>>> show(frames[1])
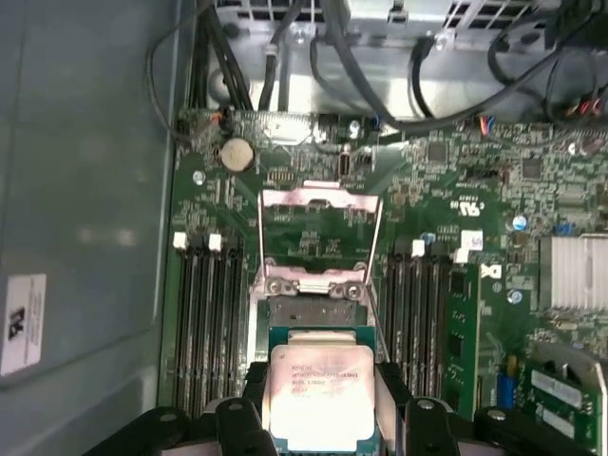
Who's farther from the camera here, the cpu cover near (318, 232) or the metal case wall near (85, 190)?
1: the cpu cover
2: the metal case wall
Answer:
1
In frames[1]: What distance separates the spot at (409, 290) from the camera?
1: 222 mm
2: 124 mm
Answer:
1
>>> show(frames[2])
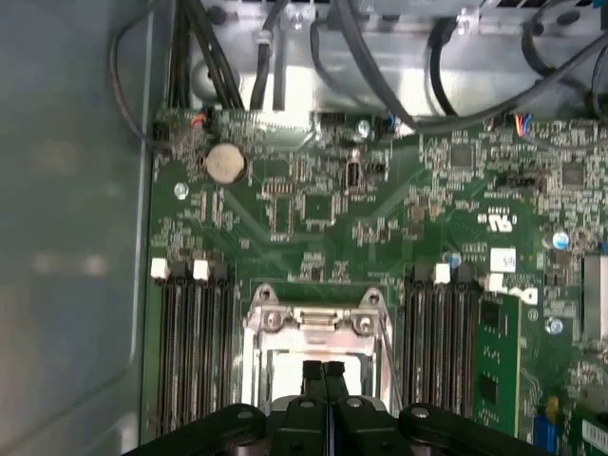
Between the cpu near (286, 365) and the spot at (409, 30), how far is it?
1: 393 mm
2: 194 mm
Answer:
2
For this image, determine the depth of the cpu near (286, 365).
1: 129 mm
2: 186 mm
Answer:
2
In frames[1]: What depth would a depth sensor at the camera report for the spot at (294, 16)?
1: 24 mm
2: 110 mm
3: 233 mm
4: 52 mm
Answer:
3
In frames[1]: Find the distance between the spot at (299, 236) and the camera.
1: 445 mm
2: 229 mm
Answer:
2
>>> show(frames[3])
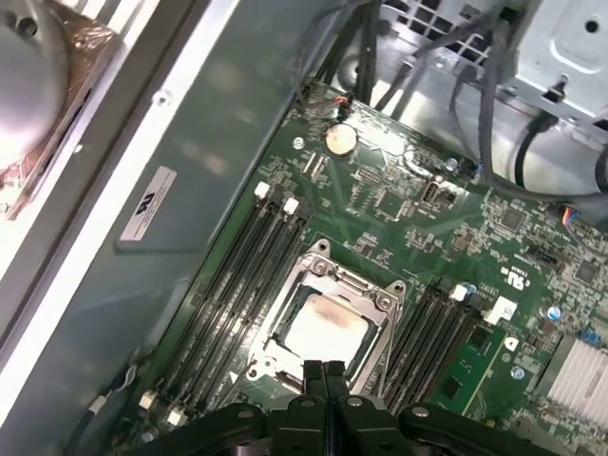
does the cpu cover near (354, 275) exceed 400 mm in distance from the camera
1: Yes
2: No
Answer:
2
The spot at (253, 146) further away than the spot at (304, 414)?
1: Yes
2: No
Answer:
1
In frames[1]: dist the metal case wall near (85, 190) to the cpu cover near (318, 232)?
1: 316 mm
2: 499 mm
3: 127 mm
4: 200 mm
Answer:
3
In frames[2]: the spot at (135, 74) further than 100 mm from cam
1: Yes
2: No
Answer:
1
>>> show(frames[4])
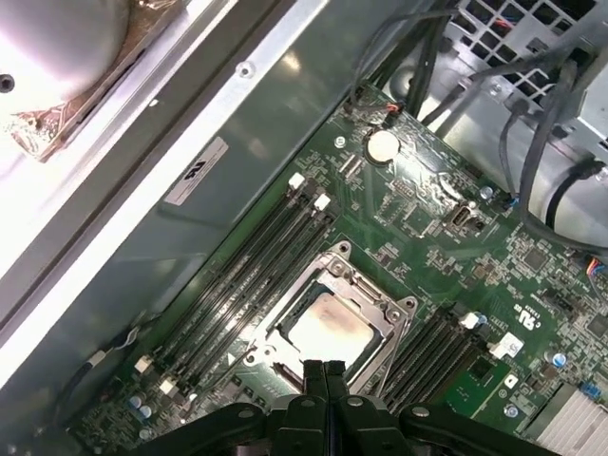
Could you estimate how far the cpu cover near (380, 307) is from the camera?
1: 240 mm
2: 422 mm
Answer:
1
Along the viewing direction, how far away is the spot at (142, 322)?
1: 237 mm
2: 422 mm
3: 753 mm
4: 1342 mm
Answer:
1
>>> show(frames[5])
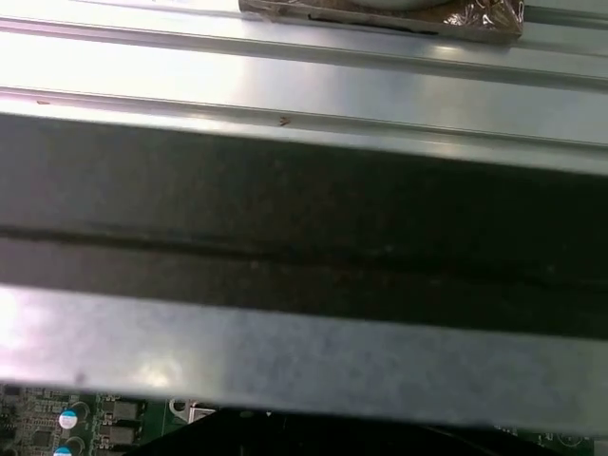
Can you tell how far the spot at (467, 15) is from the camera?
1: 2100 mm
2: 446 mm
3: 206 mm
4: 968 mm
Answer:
3
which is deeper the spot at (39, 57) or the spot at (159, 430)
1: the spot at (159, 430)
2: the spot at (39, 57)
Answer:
2
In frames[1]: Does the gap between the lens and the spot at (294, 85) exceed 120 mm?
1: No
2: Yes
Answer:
2
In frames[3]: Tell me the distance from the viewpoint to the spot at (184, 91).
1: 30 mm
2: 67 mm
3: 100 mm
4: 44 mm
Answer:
3
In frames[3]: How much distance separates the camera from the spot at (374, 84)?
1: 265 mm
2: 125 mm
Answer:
1
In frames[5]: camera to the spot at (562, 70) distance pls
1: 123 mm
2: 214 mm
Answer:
2
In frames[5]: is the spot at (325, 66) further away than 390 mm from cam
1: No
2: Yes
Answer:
1
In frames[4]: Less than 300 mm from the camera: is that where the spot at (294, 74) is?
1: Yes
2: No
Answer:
1
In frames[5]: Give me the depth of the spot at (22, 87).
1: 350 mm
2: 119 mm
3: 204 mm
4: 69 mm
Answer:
3
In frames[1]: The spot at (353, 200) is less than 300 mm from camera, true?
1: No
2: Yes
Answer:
2
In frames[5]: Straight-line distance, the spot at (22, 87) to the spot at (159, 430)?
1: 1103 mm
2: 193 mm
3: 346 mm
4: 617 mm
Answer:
2
